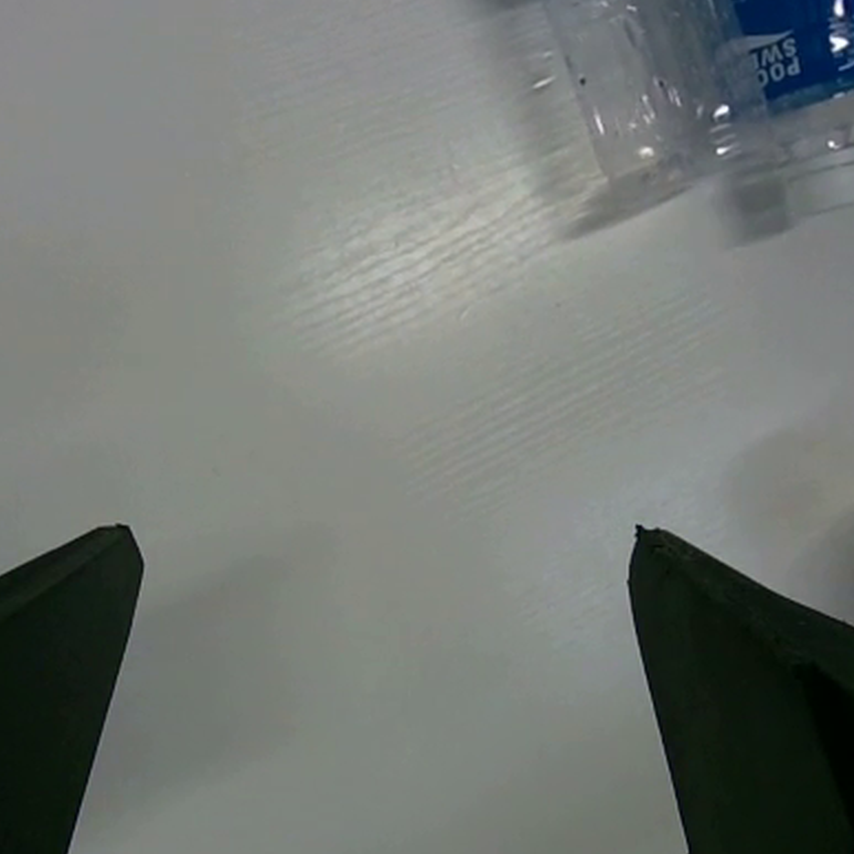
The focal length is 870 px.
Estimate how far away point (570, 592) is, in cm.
36.7
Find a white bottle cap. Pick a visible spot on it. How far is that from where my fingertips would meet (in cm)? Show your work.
Where the fingertips would meet: pixel (375, 550), depth ≈ 14.9 cm
White bottle cap: pixel (826, 182), depth ≈ 34.0 cm
Ahead = object depth - fingertip depth = 34.0 - 14.9 = 19.1 cm
Right of the fingertips ≈ 17.0 cm
Down from the fingertips ≈ -12.2 cm
Total distance = √(ahead² + right² + down²) = √(19.1² + 17.0² + (-12.2)²) = 28.3 cm
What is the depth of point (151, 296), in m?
0.322
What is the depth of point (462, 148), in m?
0.344
